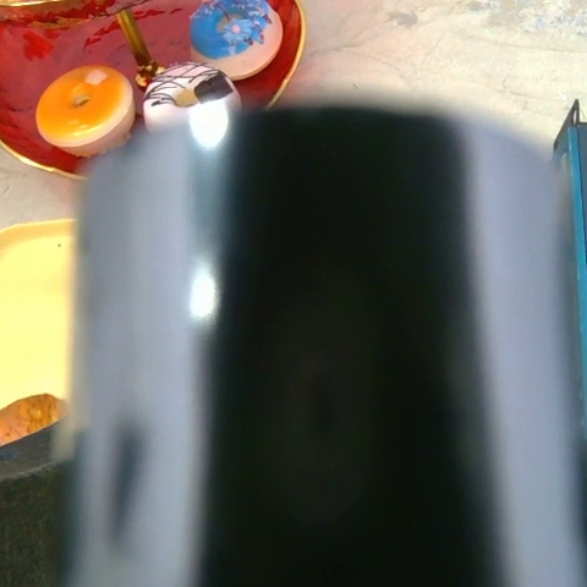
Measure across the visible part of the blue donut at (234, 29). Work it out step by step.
Real size ≈ 5.2 cm
Opposite edges: (191, 29), (263, 29)
Size in the image = 263 − 191 = 72 px
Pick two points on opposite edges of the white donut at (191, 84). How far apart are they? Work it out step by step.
Real size ≈ 6.1 cm
Opposite edges: (143, 103), (230, 80)
Size in the image = √((230 − 143)² + (103 − 80)²) = 90 px
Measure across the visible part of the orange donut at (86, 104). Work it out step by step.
Real size ≈ 6.7 cm
Opposite edges: (38, 127), (132, 95)
Size in the image = √((132 − 38)² + (127 − 95)²) = 99 px
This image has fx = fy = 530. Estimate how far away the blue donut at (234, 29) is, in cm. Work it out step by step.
Distance from the camera = focal length × real size ÷ size in the image = 530 × 5.2 ÷ 72 = 38.3 cm
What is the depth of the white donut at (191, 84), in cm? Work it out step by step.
Distance from the camera = focal length × real size ÷ size in the image = 530 × 6.1 ÷ 90 = 35.9 cm
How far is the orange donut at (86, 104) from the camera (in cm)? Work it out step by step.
Distance from the camera = focal length × real size ÷ size in the image = 530 × 6.7 ÷ 99 = 35.9 cm
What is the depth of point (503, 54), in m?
0.388
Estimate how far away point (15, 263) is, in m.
0.353
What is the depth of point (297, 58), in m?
0.362
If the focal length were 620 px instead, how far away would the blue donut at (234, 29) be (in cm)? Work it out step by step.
Distance from the camera = focal length × real size ÷ size in the image = 620 × 5.2 ÷ 72 = 44.8 cm
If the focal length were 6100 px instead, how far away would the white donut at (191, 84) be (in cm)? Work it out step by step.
Distance from the camera = focal length × real size ÷ size in the image = 6100 × 6.1 ÷ 90 = 413.4 cm
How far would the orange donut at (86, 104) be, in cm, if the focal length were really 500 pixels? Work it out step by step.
Distance from the camera = focal length × real size ÷ size in the image = 500 × 6.7 ÷ 99 = 33.8 cm
